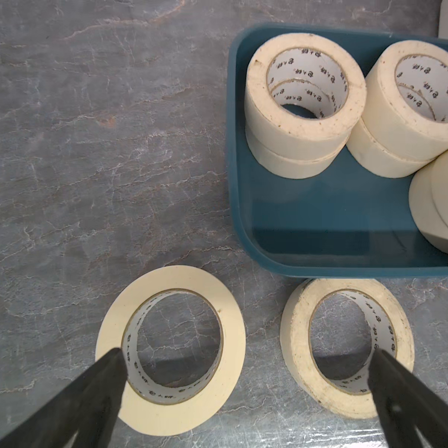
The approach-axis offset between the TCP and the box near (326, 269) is 3.7in.
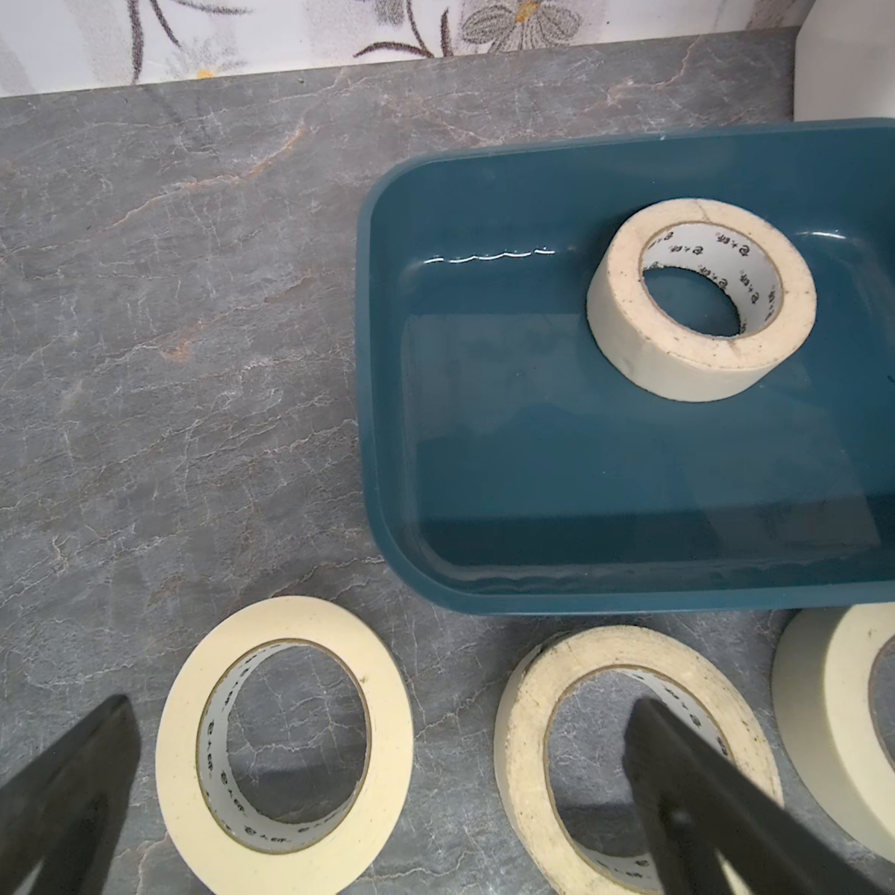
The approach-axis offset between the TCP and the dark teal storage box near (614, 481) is 7.3in.
